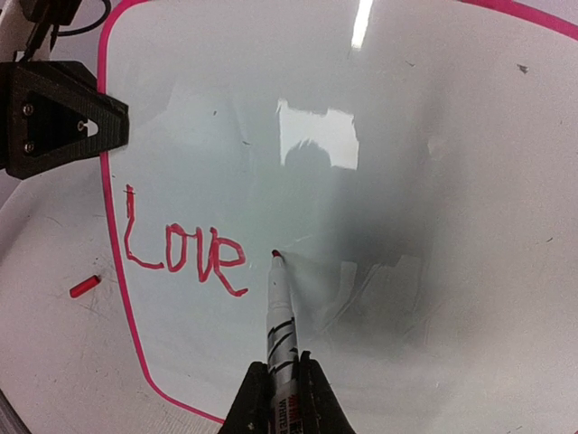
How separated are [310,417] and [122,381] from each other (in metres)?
0.280

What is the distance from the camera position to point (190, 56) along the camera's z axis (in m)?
0.116

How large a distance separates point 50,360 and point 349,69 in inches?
16.07

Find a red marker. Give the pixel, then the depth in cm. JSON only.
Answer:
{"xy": [279, 316], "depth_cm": 10.5}

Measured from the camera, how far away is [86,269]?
332 millimetres

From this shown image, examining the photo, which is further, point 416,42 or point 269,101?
point 269,101

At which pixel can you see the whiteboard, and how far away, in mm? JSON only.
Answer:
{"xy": [433, 181], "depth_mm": 106}

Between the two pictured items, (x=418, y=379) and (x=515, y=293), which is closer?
(x=515, y=293)

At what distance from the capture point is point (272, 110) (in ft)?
0.378

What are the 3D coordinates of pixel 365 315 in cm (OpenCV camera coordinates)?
(3.8, 4.4, 13.5)

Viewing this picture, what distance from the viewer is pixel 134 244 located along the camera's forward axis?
0.539 ft

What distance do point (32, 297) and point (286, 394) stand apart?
424mm

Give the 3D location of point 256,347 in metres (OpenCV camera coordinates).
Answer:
(-0.014, 0.072, 0.163)

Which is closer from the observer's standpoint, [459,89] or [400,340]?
[459,89]

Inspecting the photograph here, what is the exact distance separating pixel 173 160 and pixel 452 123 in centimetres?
11.8

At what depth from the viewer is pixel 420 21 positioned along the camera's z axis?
86mm

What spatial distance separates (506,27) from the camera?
76 millimetres

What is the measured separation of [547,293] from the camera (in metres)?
0.103

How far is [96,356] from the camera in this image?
271 millimetres
